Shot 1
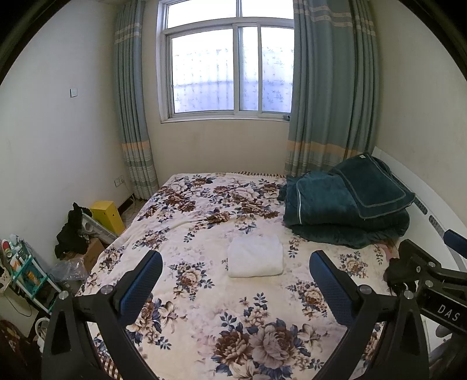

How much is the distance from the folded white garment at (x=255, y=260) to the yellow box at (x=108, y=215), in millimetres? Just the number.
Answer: 1313
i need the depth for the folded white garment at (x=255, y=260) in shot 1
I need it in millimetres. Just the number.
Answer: 678
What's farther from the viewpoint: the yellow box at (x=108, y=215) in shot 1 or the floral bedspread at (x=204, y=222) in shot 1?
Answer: yellow box
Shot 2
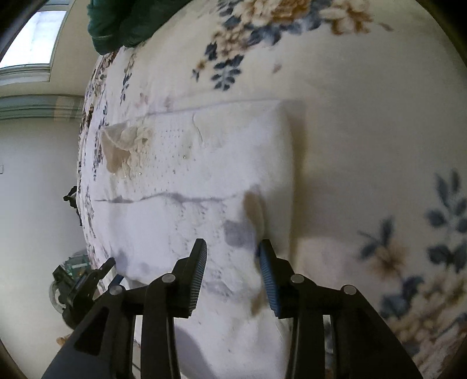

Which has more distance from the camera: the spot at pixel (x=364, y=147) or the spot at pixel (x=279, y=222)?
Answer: spot at pixel (x=279, y=222)
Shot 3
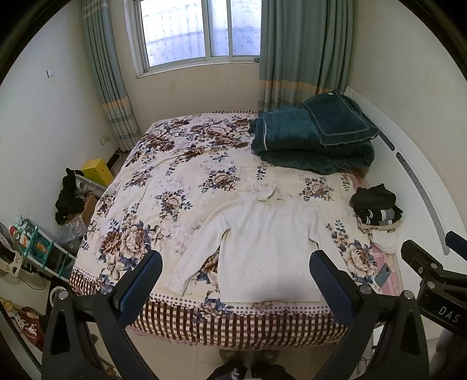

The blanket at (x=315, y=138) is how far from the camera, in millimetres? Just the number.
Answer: 799
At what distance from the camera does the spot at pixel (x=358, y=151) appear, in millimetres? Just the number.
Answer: 740
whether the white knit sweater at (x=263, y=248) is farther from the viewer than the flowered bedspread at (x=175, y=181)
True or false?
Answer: False
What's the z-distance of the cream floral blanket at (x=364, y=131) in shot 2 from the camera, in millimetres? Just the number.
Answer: 104
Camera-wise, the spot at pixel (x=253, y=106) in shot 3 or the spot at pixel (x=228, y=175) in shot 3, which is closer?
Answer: spot at pixel (x=228, y=175) in shot 3
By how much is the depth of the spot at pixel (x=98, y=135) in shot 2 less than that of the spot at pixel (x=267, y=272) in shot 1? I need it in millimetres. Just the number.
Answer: 177
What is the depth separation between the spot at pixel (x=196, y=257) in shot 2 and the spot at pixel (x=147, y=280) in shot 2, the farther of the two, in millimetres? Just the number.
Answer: 170
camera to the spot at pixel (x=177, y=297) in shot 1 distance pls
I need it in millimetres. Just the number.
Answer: 564
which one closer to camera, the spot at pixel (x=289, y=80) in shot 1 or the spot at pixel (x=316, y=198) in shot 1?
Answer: spot at pixel (x=316, y=198) in shot 1
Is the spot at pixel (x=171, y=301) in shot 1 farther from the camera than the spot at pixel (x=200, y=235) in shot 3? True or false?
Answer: False
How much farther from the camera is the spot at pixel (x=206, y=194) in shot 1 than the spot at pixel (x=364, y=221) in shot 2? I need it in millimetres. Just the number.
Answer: 1075
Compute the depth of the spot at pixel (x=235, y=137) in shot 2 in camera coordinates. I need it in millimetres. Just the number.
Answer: 157
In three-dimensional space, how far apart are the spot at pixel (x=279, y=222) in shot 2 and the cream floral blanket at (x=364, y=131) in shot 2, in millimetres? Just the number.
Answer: 103
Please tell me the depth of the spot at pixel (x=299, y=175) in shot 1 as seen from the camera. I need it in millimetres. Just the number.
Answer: 1469
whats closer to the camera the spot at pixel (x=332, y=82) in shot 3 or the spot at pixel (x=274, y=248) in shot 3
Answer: spot at pixel (x=274, y=248) in shot 3
